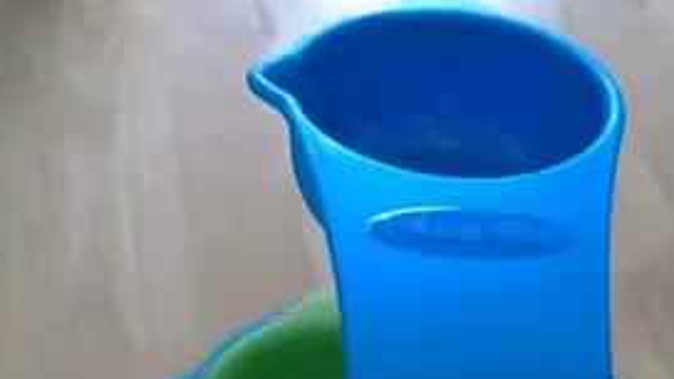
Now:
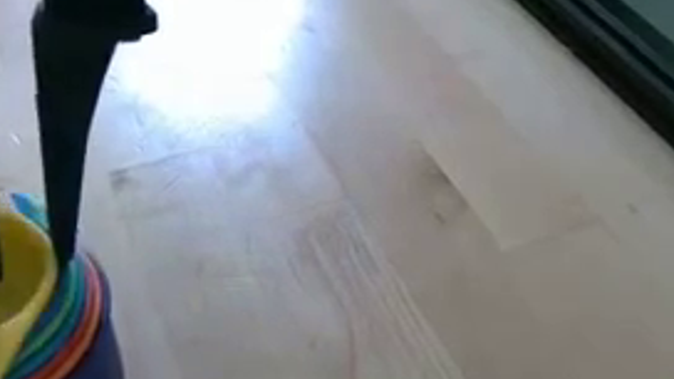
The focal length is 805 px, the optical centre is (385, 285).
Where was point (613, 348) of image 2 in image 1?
out of view
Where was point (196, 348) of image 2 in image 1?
out of view
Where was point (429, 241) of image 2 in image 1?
out of view
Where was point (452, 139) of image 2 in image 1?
out of view
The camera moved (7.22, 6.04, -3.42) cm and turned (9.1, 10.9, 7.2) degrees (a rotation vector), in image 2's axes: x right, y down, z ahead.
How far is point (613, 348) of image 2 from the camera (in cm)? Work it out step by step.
In image 1: out of view, so can't triangulate
Depth ≈ 30.5 cm
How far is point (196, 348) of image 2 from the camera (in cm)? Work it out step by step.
In image 1: out of view, so can't triangulate
Depth ≈ 29.7 cm
